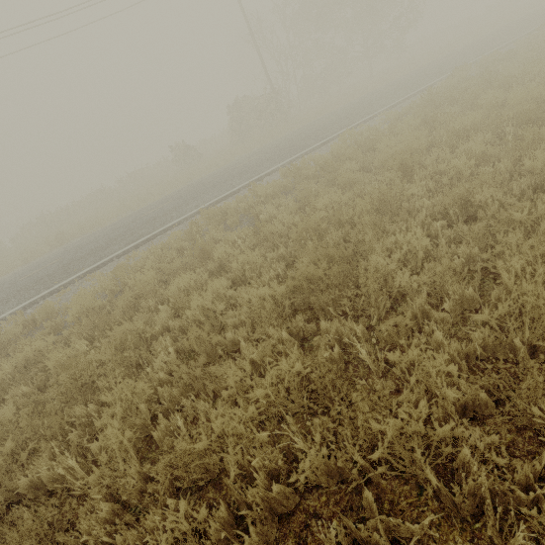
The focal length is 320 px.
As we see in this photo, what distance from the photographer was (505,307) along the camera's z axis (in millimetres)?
2578

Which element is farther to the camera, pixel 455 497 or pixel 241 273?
pixel 241 273

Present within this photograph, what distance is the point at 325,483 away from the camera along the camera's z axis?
2.43 m

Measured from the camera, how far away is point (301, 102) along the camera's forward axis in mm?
31684

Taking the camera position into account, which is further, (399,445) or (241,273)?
(241,273)

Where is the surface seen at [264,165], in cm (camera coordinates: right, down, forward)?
(-33, -444, 1292)

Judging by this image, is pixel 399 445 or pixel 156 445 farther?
pixel 156 445

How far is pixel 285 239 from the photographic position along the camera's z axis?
20.5 ft

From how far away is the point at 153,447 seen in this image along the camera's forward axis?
3.46m

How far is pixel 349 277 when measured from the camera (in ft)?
13.0

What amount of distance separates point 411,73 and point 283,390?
2426 centimetres

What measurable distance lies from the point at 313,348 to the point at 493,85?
32.7 feet

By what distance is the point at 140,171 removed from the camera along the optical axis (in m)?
28.1

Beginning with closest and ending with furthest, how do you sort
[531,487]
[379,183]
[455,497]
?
[531,487]
[455,497]
[379,183]

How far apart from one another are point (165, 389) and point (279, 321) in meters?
1.54

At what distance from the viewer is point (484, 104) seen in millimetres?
8425

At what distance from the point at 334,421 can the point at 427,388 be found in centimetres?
83

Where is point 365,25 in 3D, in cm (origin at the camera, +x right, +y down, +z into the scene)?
(786, -2099, 2622)

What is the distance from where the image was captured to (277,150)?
14.6m

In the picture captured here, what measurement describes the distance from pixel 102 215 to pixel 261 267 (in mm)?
18811

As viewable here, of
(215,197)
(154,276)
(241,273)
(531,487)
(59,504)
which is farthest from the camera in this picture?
(215,197)

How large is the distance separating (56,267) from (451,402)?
1281 centimetres

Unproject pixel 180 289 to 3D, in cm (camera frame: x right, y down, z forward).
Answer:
(-171, 30, 585)
